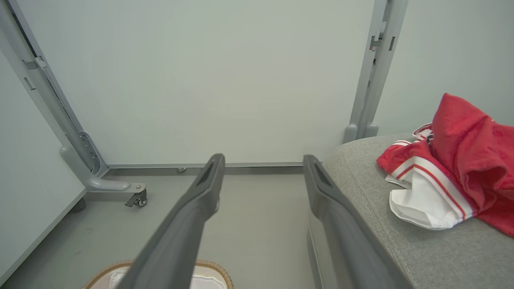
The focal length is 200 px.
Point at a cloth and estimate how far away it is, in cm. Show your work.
Pixel: (454, 167)
Opposite edges: (442, 229), (454, 96)
Size in pixels = √((454 − 442)² + (229 − 96)²) = 134 px
Actual size ≈ 13.9 cm
Distance from the camera = focal length × actual size ÷ size in pixels = 200 × 13.9 ÷ 134 = 20.7 cm
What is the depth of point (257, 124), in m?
0.674
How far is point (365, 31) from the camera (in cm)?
51.3
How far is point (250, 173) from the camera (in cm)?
82.8
